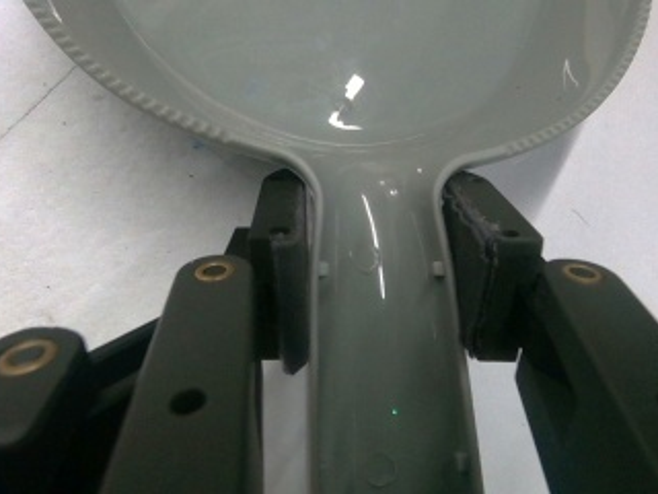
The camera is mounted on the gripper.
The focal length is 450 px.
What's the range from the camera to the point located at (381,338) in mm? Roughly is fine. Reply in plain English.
Its depth is about 85 millimeters.
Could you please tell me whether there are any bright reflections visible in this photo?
Yes, bright white glare spots
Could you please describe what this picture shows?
A dark robotic gripper has its jaws on either side of the handle of a glossy grey plastic item with a wide, rounded, shallow end, above a whitish surface.
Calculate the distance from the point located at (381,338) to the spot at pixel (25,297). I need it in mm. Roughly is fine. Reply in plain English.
About 94 millimeters.
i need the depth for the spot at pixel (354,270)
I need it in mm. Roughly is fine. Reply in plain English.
Roughly 91 millimeters.
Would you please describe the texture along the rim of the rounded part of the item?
Small, evenly spaced ridges
